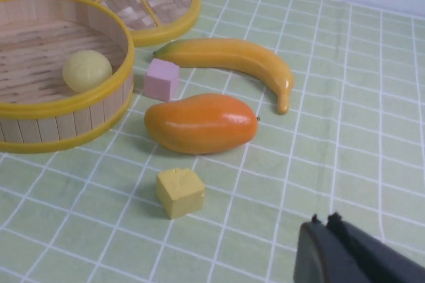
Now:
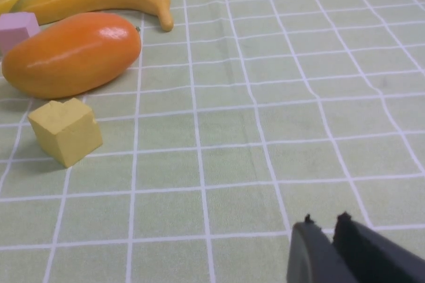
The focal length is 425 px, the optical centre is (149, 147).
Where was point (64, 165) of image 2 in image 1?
[169, 217]
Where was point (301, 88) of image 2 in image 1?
[373, 220]
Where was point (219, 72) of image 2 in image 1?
[311, 176]
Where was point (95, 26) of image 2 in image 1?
[224, 110]
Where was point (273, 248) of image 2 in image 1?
out of view
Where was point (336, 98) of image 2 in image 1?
[399, 241]
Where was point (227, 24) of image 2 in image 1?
[334, 127]
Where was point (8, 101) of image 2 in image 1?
[139, 138]
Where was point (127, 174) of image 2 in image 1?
[213, 244]
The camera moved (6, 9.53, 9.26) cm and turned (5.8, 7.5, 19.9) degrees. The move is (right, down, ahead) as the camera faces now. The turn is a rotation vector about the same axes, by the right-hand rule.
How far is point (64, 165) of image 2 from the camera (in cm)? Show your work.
Match in image 1: (169, 217)
Lens distortion: small
With the camera's turn undone = (169, 217) rotated by (-5.8, -7.5, -19.9) degrees = (145, 260)
Disparity in y = 260 - 165 = 95 px
Pixels from centre = 260 - 147 = 113 px
Depth = (focal length * move down - pixels from centre * move ahead) / disparity = (425 * 9.53 - 113 * 9.26) / 95 = (4050.25 - 1046.38) / 95 = 3003.87 / 95 = 31.6 cm
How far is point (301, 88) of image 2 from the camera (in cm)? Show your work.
Match in image 1: (373, 220)
Lens distortion: small
With the camera's turn undone = (373, 220) rotated by (-5.8, -7.5, -19.9) degrees = (327, 190)
Disparity in y = 190 - 88 = 102 px
Pixels from centre = 190 - 147 = 43 px
Depth = (focal length * move down - pixels from centre * move ahead) / disparity = (425 * 9.53 - 43 * 9.26) / 102 = (4050.25 - 398.18) / 102 = 3652.07 / 102 = 35.8 cm
